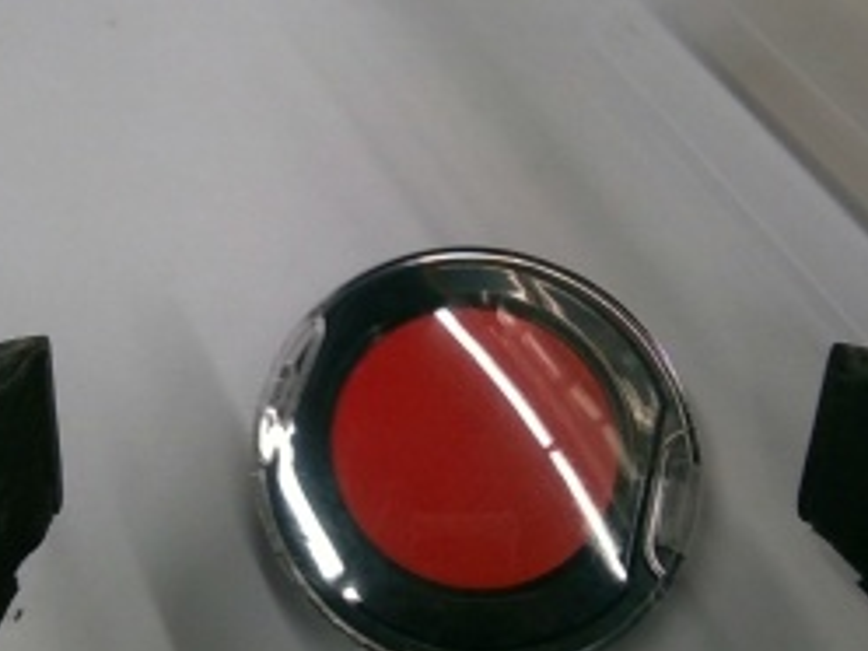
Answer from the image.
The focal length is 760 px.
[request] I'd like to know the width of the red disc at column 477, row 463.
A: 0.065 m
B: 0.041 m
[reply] B
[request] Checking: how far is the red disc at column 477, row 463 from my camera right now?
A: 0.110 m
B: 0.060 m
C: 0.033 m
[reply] A
